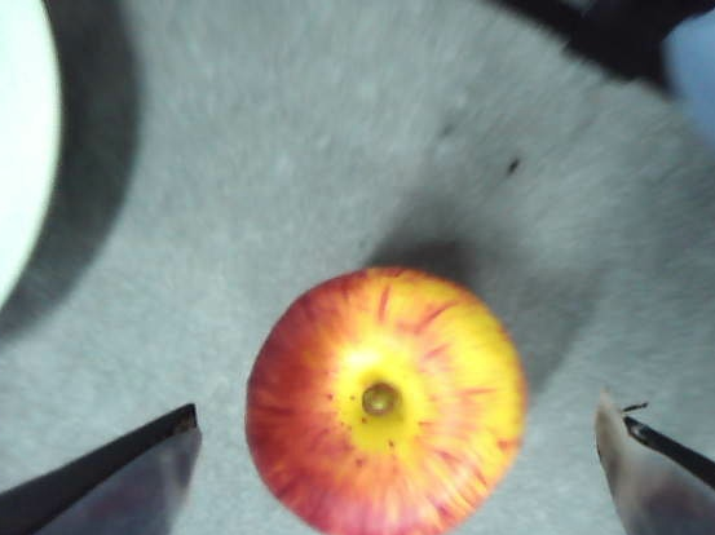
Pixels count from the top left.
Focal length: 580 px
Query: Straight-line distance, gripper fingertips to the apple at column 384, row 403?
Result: 0.6 cm
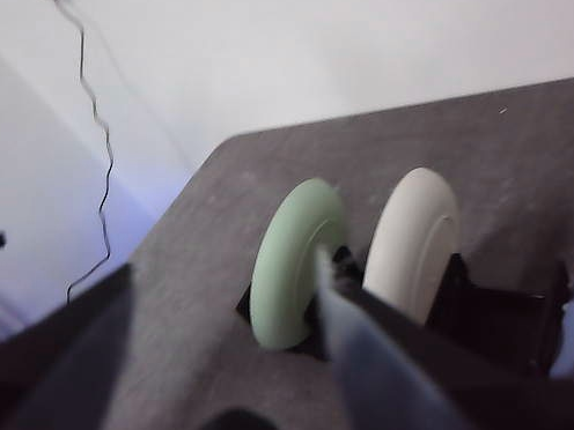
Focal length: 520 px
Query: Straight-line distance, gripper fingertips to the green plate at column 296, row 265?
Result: 39.8 cm
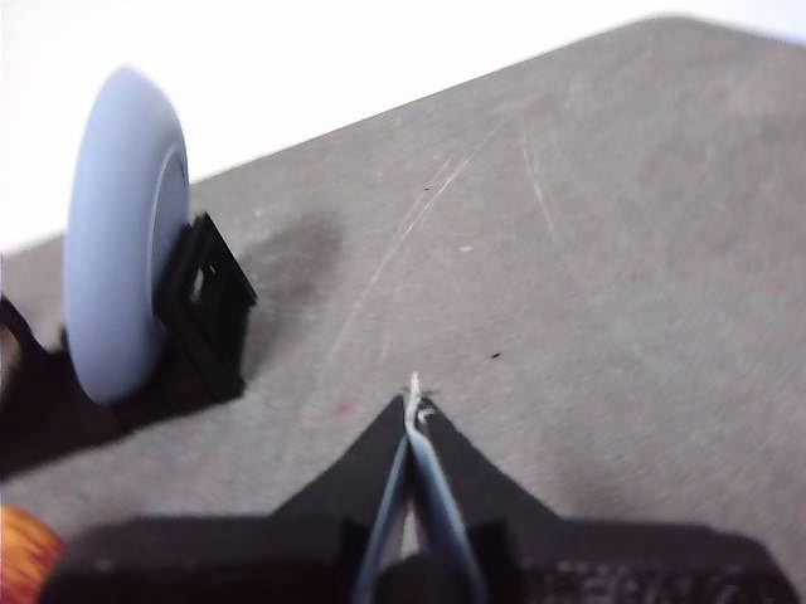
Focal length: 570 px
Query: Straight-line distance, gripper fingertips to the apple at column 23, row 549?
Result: 20.6 cm
